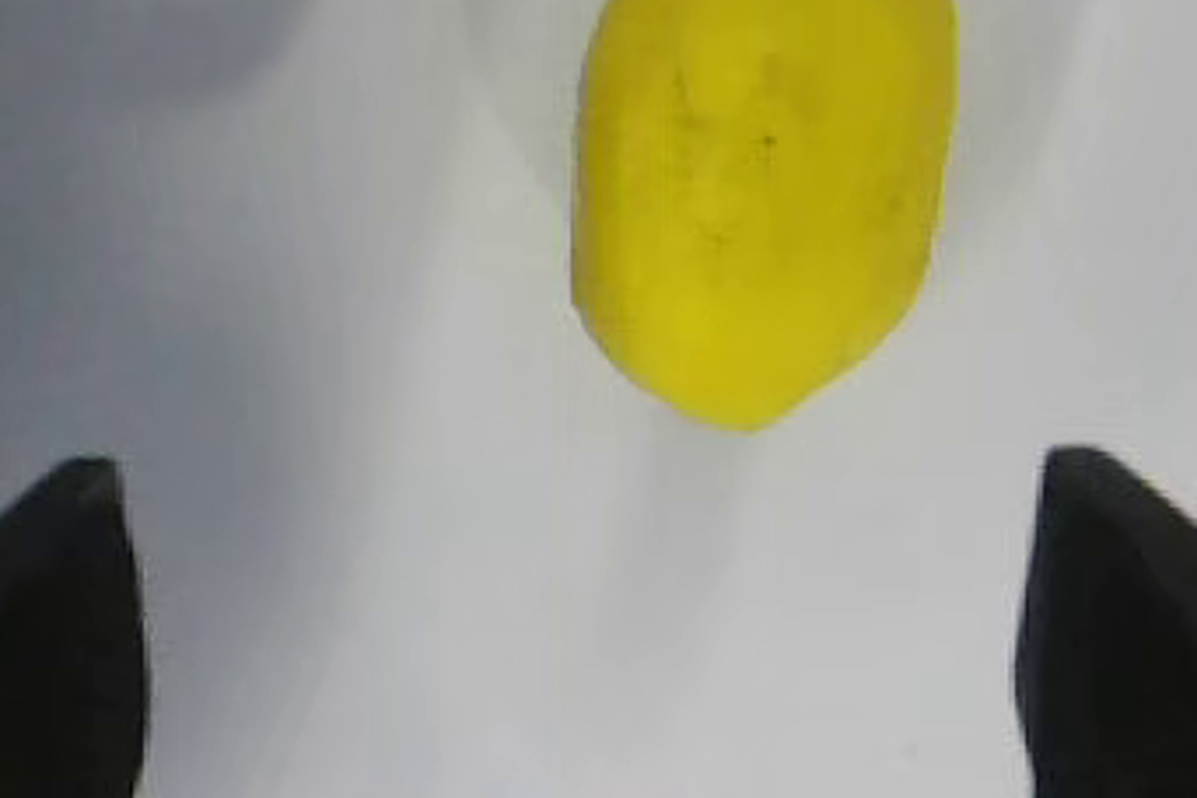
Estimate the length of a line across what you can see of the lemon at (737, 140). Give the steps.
Physical span: about 4.4 cm
Edges: (575, 118), (943, 169)
Span in the image = sqrt((943 - 575)^2 + (169 - 118)^2) = 372 px
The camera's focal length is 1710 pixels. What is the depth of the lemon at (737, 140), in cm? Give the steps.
Distance from the camera = focal length * physical span / span in the image = 1710 * 4.4 / 372 = 20.2 cm
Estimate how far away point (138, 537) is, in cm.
25.4
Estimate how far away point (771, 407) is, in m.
0.208
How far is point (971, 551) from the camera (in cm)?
24.8
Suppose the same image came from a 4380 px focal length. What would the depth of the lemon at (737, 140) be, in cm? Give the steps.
Distance from the camera = focal length * physical span / span in the image = 4380 * 4.4 / 372 = 51.8 cm
